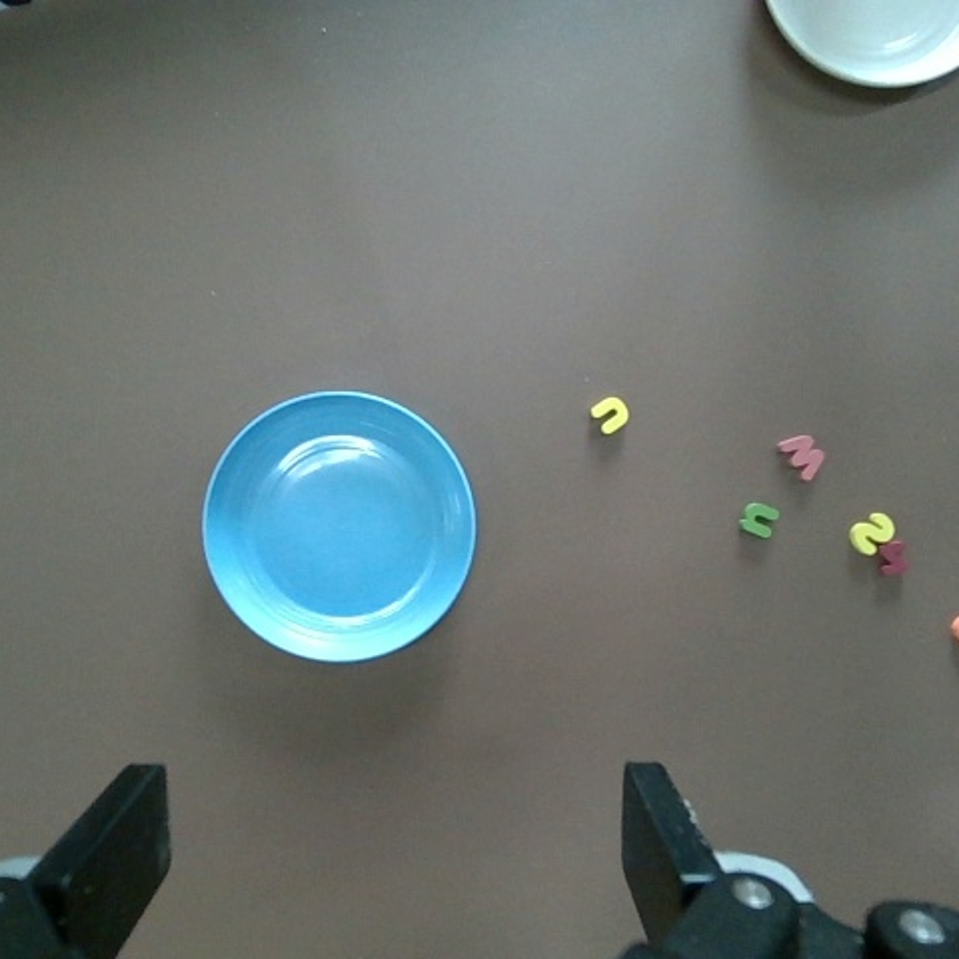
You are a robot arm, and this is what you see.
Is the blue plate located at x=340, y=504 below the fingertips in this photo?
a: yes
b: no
b
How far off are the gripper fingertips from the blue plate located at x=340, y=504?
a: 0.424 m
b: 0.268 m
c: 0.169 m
a
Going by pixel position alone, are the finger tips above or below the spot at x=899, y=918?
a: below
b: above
b
